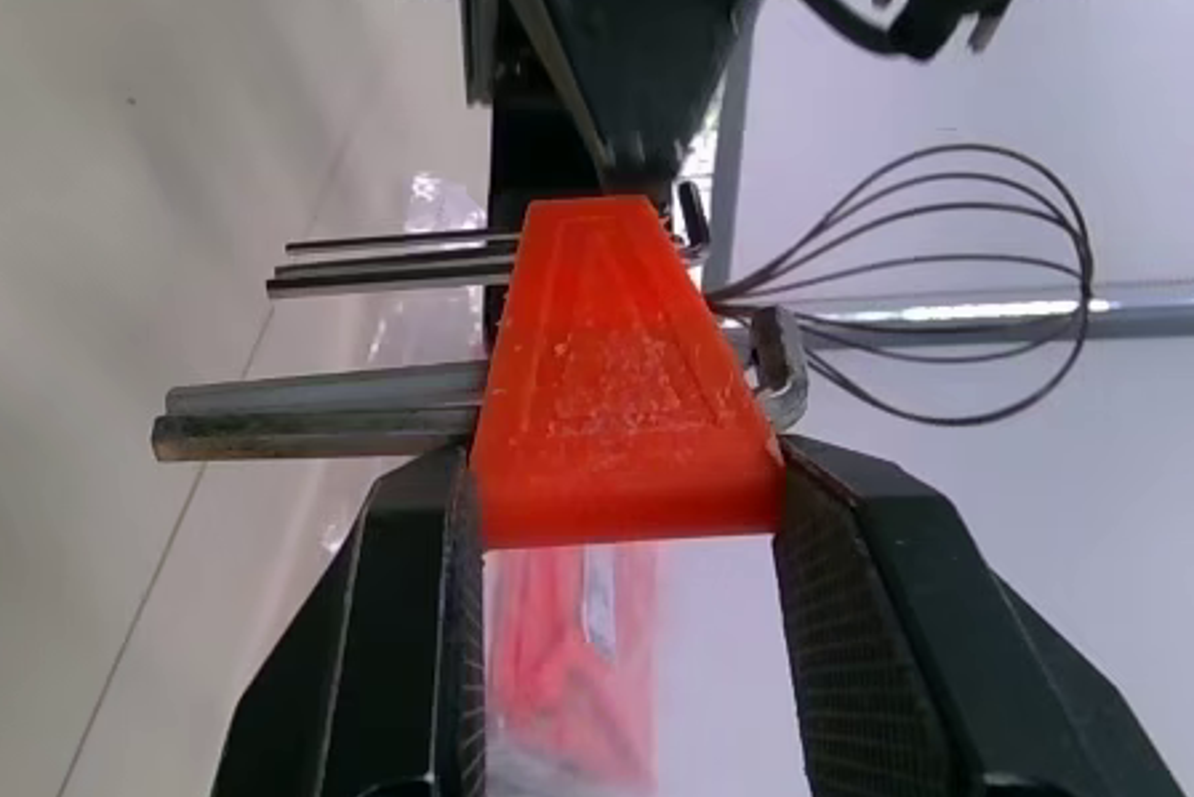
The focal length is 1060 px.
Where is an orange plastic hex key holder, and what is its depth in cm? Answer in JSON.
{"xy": [622, 430], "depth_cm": 9.6}
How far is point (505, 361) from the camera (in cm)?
10.5
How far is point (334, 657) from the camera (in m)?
0.067
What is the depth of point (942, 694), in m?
0.061
